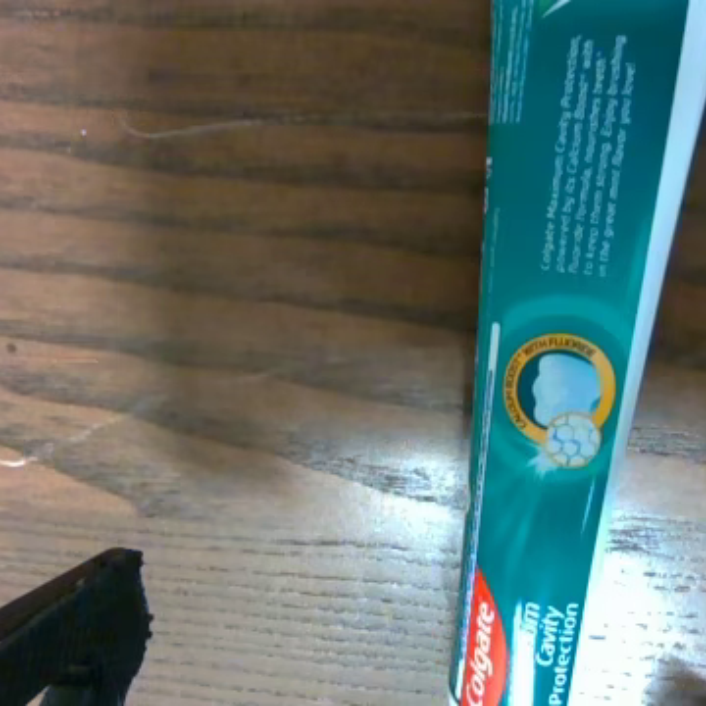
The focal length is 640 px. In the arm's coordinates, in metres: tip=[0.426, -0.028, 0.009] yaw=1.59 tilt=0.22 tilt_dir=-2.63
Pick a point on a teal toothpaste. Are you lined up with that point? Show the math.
Teal toothpaste: at (603, 61)
Going straight down, the gripper lands at: (443, 518)
Gap right in the picture ≈ 0.020 m
Gap up in the picture ≈ 0.072 m
Picture right, in the arm's axes = (cos(yaw), sin(yaw)) = (cos(1.59), sin(1.59)) = (-0.019, 1.000)
Picture up, in the arm's axes = (-sin(yaw), cos(yaw)) = (-1.000, -0.019)
Move = gap right × picture right + gap up × picture up = 0.020 × (-0.019, 1.000) + 0.072 × (-1.000, -0.019) = (-0.072, 0.019) m
New position = tip + move = (0.426, -0.028) + (-0.072, 0.019) = (0.354, -0.009) m
Distance to move = √((-0.072)² + 0.019²) = 0.074 m
Lined up (within 0.02 m)? 0.074 ≥ 0.02, so no
